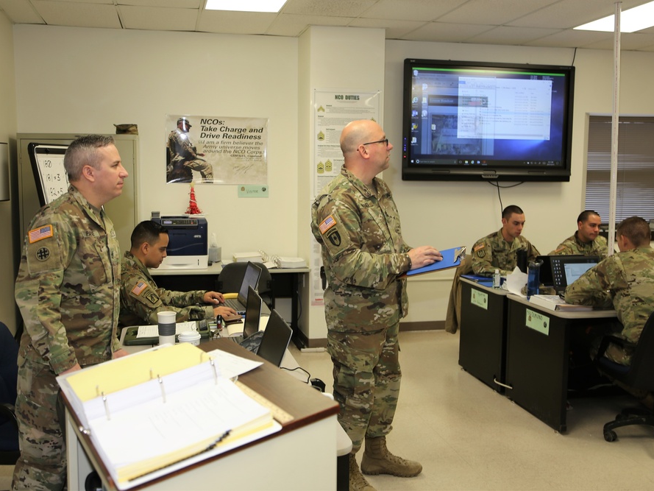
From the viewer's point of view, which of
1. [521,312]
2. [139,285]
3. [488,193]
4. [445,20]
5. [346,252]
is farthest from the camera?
[488,193]

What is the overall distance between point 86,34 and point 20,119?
3.08 feet

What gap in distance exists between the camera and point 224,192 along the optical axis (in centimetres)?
550

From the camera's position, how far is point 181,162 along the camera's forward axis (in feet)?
17.7

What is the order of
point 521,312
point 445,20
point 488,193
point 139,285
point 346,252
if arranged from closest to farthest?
1. point 346,252
2. point 139,285
3. point 521,312
4. point 445,20
5. point 488,193

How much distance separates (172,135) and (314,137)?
1316mm

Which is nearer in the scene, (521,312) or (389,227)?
(389,227)

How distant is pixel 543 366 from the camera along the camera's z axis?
3.67m

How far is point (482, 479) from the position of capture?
3.00m

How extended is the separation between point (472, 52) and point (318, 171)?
6.74 ft

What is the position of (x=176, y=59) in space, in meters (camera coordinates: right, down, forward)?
(-1.36, -1.69, 5.30)

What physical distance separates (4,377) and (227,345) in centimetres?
128

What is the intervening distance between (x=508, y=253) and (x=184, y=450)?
429 centimetres

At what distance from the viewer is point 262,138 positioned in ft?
18.2

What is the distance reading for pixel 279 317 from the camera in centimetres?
214

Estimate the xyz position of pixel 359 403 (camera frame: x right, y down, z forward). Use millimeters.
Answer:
(150, 729, 2708)

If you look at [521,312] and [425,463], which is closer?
[425,463]

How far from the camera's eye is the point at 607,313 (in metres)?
3.52

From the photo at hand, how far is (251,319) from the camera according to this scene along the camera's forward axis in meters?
2.70

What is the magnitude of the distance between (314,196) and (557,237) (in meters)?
2.72

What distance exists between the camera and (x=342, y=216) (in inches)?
102

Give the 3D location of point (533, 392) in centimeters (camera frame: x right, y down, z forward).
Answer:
(134, 96, 379)

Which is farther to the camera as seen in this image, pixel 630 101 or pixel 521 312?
pixel 630 101
